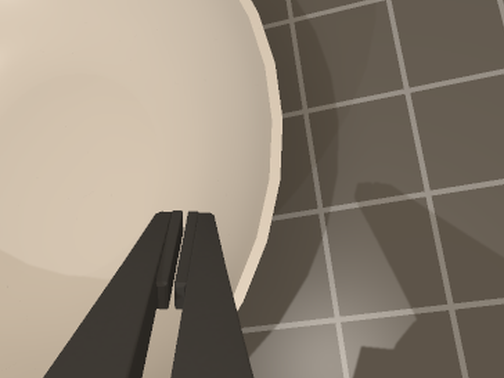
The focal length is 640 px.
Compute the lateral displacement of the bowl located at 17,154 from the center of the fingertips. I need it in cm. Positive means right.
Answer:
-8.0
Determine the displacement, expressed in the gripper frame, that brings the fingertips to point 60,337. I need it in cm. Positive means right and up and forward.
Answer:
-5.4, -9.2, +8.1
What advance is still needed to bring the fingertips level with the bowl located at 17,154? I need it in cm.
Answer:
13.0
